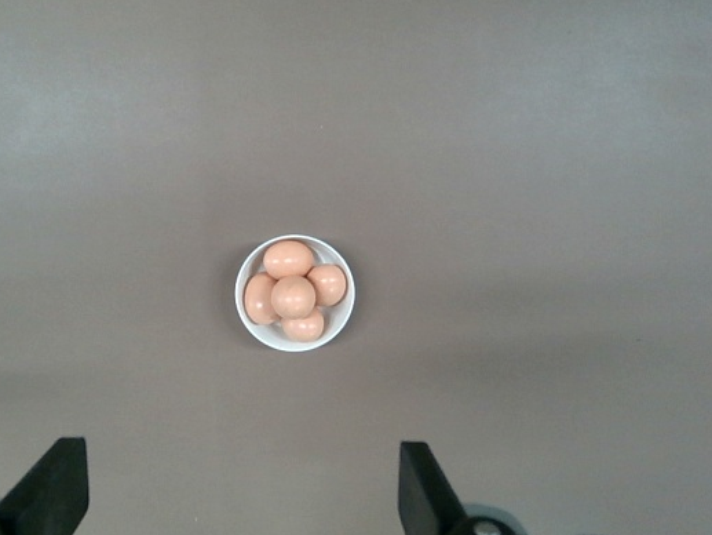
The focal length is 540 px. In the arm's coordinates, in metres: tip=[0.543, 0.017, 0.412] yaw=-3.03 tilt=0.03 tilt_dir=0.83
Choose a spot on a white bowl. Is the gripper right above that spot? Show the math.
White bowl: pixel (271, 335)
Spot straight below the gripper: (275, 269)
Offset right in the image ≈ -0.006 m
Offset up in the image ≈ -0.071 m
Image right, in the arm's axes = (cos(yaw), sin(yaw)) = (cos(-3.03), sin(-3.03)) = (-0.994, -0.111)
Image up, in the arm's axes = (-sin(yaw), cos(yaw)) = (0.111, -0.994)
Move = offset right × image right + offset up × image up = -0.006 × (-0.994, -0.111) + (-0.071) × (0.111, -0.994) = (-0.002, 0.071) m
Target = tip + move = (0.543, 0.017) + (-0.002, 0.071) = (0.541, 0.088) m
Length of the move = √((-0.002)² + 0.071²) = 0.071 m
Lined up (within 0.02 m)? 0.071 ≥ 0.02, so no
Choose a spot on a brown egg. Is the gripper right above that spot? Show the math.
Brown egg: pixel (287, 257)
Spot straight below the gripper: (275, 269)
Offset right in the image ≈ 0.011 m
Offset up in the image ≈ 0.012 m
Image right, in the arm's axes = (cos(yaw), sin(yaw)) = (cos(-3.03), sin(-3.03)) = (-0.994, -0.111)
Image up, in the arm's axes = (-sin(yaw), cos(yaw)) = (0.111, -0.994)
Move = offset right × image right + offset up × image up = 0.011 × (-0.994, -0.111) + 0.012 × (0.111, -0.994) = (-0.010, -0.013) m
Target = tip + move = (0.543, 0.017) + (-0.010, -0.013) = (0.533, 0.004) m
Length of the move = √((-0.010)² + (-0.013)²) = 0.016 m
Lined up (within 0.02 m)? 0.016 < 0.02, so yes
